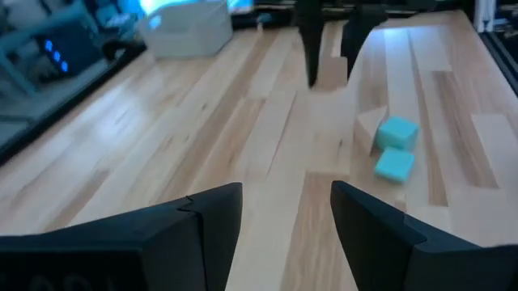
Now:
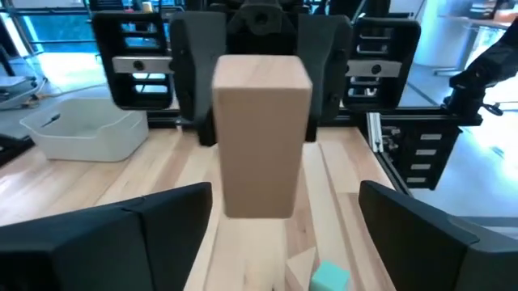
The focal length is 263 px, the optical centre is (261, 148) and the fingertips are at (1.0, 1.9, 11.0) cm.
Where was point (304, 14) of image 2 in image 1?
out of view
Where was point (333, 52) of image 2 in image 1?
out of view
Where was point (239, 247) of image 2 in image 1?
[313, 112]
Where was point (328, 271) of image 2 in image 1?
[396, 122]
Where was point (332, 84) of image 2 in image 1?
out of view
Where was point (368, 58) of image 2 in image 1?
out of view
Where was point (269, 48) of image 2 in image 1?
out of view
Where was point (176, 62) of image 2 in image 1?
out of view
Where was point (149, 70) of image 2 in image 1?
out of view
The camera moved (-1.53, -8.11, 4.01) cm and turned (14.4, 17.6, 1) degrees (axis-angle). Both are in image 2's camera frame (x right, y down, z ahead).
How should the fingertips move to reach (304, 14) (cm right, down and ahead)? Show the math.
In image 1: out of view, so can't triangulate
Depth ≈ 13.2 cm
Right of the camera = (x − centre x) × depth ÷ focal length = (304 − 261) × 13.2 ÷ 263 = 2.2 cm
Down from the camera = (y − centre y) × depth ÷ focal length = (14 − 148) × 13.2 ÷ 263 = -6.7 cm
Offset = (right, down, depth) − fingertips = (2.2, -6.7, 13.2) − (1.0, 1.9, 11.0) = (1.2, -8.6, 2.2) cm
Is that point where the fingertips would close? no
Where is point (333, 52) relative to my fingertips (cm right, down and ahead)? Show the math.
In image 1: out of view, so can't triangulate
Depth ≈ 13.9 cm
Right of the camera = (x − centre x) × depth ÷ focal length = (333 − 261) × 13.9 ÷ 263 = 3.8 cm
Down from the camera = (y − centre y) × depth ÷ focal length = (52 − 148) × 13.9 ÷ 263 = -5.1 cm
Offset = (right, down, depth) − fingertips = (3.8, -5.1, 13.9) − (1.0, 1.9, 11.0) = (2.8, -7.0, 2.9) cm
Is that point where the fingertips would close? no
